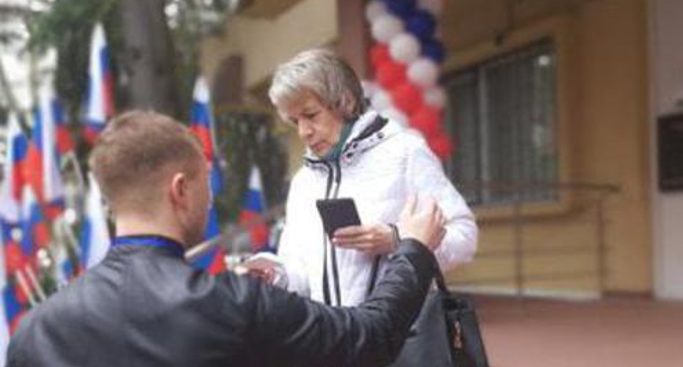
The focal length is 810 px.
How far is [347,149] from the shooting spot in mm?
1734

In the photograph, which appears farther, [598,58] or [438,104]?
[598,58]

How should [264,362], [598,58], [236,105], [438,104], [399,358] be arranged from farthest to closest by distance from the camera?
1. [236,105]
2. [598,58]
3. [438,104]
4. [399,358]
5. [264,362]

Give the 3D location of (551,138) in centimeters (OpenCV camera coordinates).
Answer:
(175, -37, 670)

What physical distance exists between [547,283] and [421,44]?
9.03ft

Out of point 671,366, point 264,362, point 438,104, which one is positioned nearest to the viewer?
point 264,362

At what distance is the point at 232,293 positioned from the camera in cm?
119

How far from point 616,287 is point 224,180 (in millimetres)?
4839

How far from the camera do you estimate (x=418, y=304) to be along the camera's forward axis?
1360 mm

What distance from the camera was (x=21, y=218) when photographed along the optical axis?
239 inches

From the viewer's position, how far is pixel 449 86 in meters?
7.86

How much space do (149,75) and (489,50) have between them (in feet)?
9.66

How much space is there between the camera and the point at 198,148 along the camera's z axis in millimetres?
1308

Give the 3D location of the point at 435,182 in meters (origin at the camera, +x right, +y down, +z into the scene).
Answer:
(0.20, 0.00, 1.73)

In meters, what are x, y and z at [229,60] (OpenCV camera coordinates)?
(-1.50, -1.66, 10.94)

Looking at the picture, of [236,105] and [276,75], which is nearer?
[276,75]

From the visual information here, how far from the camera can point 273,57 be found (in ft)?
32.8

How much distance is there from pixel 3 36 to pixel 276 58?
3199mm

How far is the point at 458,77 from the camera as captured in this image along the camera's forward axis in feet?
25.3

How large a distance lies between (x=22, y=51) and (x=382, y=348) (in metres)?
9.73

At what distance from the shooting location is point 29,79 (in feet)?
37.1

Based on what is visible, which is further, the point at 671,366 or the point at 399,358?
the point at 671,366

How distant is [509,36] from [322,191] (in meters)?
5.52
